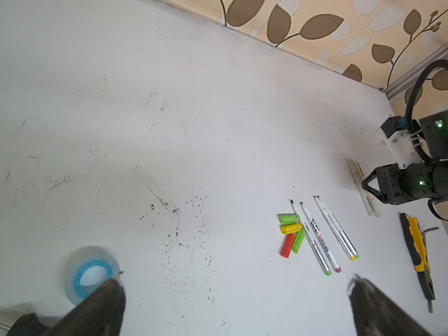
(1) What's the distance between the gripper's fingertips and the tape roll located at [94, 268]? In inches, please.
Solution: 9.7 in.
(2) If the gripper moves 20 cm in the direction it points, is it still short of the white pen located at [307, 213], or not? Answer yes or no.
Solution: Yes.
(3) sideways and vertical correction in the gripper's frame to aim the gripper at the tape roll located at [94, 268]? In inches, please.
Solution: Left 6.4 in; down 5.3 in.
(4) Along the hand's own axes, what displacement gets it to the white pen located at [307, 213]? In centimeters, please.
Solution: Right 13.6 cm; down 19.7 cm; forward 29.2 cm.
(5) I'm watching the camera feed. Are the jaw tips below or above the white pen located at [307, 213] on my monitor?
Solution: Below.
